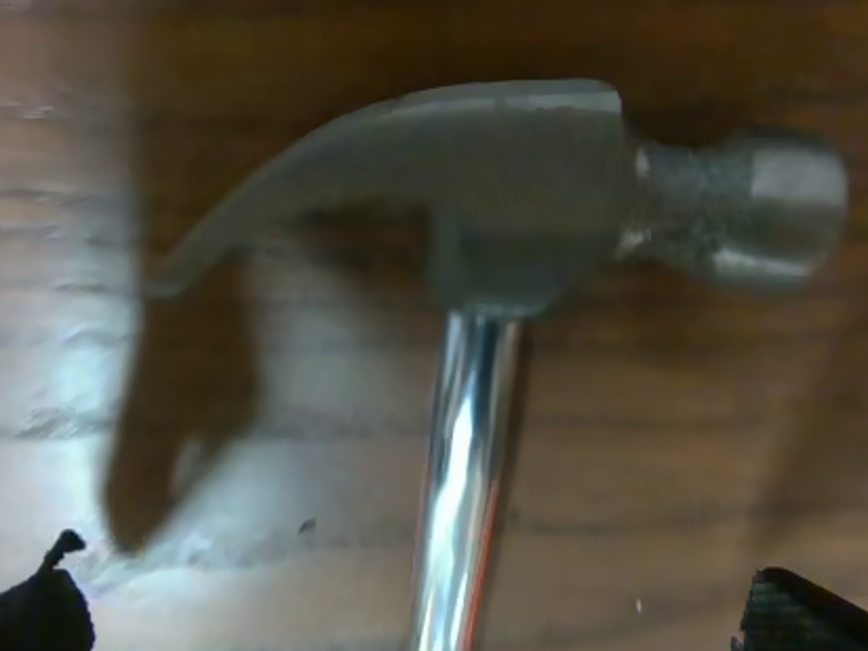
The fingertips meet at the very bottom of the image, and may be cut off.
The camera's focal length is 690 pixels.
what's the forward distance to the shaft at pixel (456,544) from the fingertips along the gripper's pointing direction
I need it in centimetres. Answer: 0.8 centimetres
